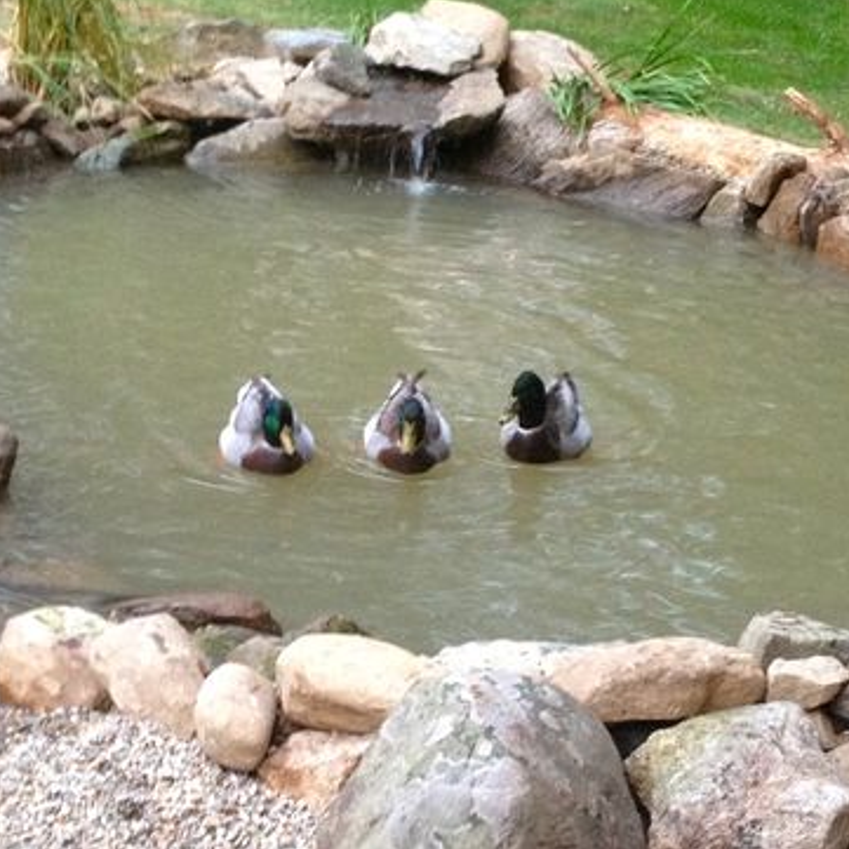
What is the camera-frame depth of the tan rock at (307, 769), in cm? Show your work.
Edge pixels: (258, 776), (368, 740)
Real size parallel to the image plane ≈ 22.5 cm
Size in the image = √((368 - 258)² + (776 - 740)²) = 116 px
Focal length ≈ 2030 px
Distance = focal length · real size / size in the image = 2030 · 22.5 / 116 = 393.8 cm
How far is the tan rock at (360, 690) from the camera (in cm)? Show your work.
Edge pixels: (274, 669), (426, 669)
Real size parallel to the image plane ≈ 30.6 cm
Size in the image = 426 - 274 = 152 px
Distance = focal length · real size / size in the image = 2030 · 30.6 / 152 = 408.7 cm
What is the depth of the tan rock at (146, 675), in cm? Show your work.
Edge pixels: (161, 614), (161, 730)
Real size parallel to the image plane ≈ 24.6 cm
Size in the image = 730 - 614 = 116 px
Distance = focal length · real size / size in the image = 2030 · 24.6 / 116 = 430.5 cm
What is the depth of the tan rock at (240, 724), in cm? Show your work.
Edge pixels: (236, 661), (236, 774)
Real size parallel to the image plane ≈ 22.1 cm
Size in the image = 774 - 661 = 113 px
Distance = focal length · real size / size in the image = 2030 · 22.1 / 113 = 397.0 cm
